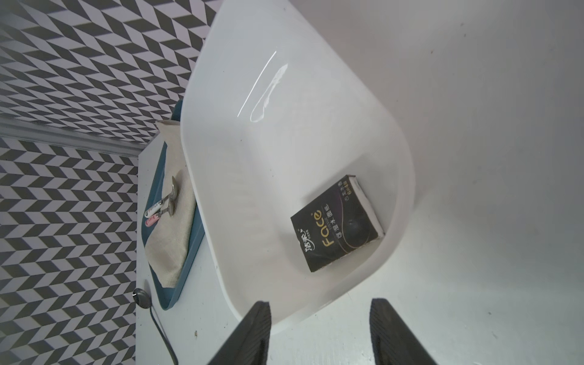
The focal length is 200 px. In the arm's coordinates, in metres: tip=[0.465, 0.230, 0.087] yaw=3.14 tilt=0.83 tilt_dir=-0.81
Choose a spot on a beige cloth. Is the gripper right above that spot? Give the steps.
Beige cloth: pixel (167, 245)
Spot straight below the gripper: (366, 270)
Offset right in the image ≈ -0.347 m
Offset up in the image ≈ -0.017 m (measured in the arm's xy plane; from this camera angle, the point appears above the landing spot)
Image right, in the arm's axes = (cos(yaw), sin(yaw)) = (cos(3.14), sin(3.14)) = (-1.000, 0.002)
Image up, in the arm's axes = (-sin(yaw), cos(yaw)) = (-0.002, -1.000)
Move = offset right × image right + offset up × image up = -0.347 × (-1.000, 0.002) + (-0.017) × (-0.002, -1.000) = (0.347, 0.016) m
Target = tip + move = (0.465, 0.230) + (0.347, 0.016) = (0.812, 0.246) m
Length of the move = √(0.347² + 0.016²) = 0.347 m
Lined up (within 0.02 m)? 0.347 ≥ 0.02, so no
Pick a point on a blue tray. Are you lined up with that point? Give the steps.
Blue tray: pixel (169, 294)
Spot straight below the gripper: (366, 270)
Offset right in the image ≈ -0.361 m
Offset up in the image ≈ -0.101 m
Image right, in the arm's axes = (cos(yaw), sin(yaw)) = (cos(3.14), sin(3.14)) = (-1.000, 0.002)
Image up, in the arm's axes = (-sin(yaw), cos(yaw)) = (-0.002, -1.000)
Move = offset right × image right + offset up × image up = -0.361 × (-1.000, 0.002) + (-0.101) × (-0.002, -1.000) = (0.361, 0.100) m
Target = tip + move = (0.465, 0.230) + (0.361, 0.100) = (0.826, 0.330) m
Length of the move = √(0.361² + 0.100²) = 0.375 m
Lined up (within 0.02 m)? 0.375 ≥ 0.02, so no
